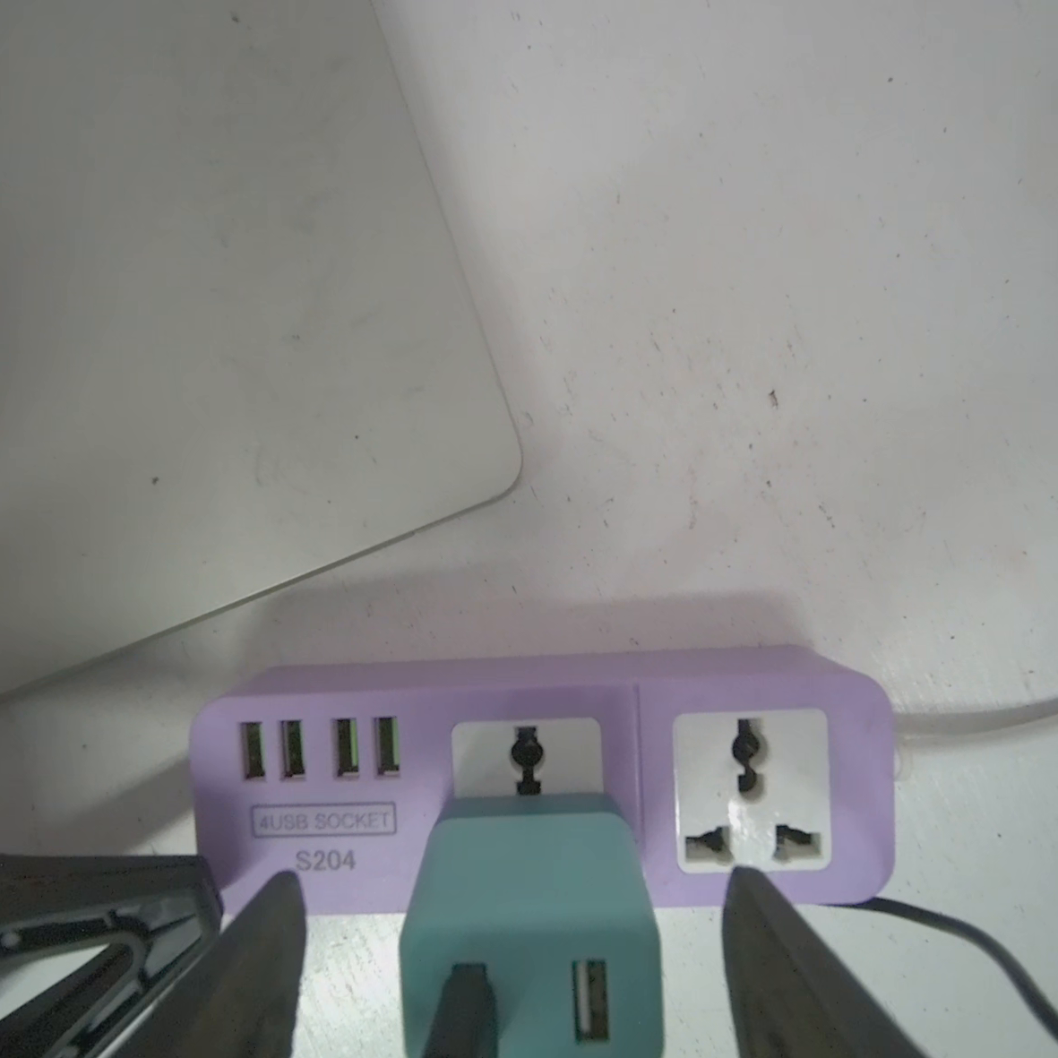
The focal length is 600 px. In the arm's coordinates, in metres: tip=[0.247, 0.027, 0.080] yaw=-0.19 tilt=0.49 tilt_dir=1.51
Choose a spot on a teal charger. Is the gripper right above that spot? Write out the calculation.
Teal charger: at (528, 907)
Where the gripper would land: (465, 894)
Error right in the image: about 0.009 m
Error up in the image: about 0.000 m
Image right, in the arm's axes = (cos(yaw), sin(yaw)) = (cos(-0.19), sin(-0.19)) = (0.982, -0.189)
Image up, in the arm's axes = (-sin(yaw), cos(yaw)) = (0.189, 0.982)
Move = error right * image right + error up * image up = 0.009 * (0.982, -0.189) + 0.000 * (0.189, 0.982) = (0.009, -0.002) m
Goal = tip + move = (0.247, 0.027) + (0.009, -0.002) = (0.256, 0.025) m
Length of the move = sqrt(0.009^2 + (-0.002)^2) = 0.009 m
Lined up (within 0.02 m)? 0.009 < 0.02, so yes
